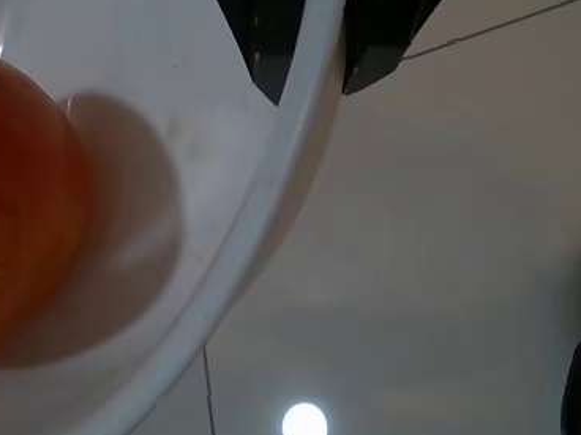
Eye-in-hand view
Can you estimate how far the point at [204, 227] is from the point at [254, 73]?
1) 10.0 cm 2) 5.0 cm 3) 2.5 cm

2) 5.0 cm

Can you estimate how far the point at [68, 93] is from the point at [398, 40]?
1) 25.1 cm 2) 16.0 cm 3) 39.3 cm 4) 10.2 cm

4) 10.2 cm

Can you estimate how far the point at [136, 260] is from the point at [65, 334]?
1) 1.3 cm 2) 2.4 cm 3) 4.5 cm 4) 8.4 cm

2) 2.4 cm

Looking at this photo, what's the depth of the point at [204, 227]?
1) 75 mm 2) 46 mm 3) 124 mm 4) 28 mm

3) 124 mm

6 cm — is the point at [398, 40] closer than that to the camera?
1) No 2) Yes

1) No

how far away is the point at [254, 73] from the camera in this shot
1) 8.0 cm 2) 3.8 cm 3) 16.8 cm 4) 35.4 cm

1) 8.0 cm

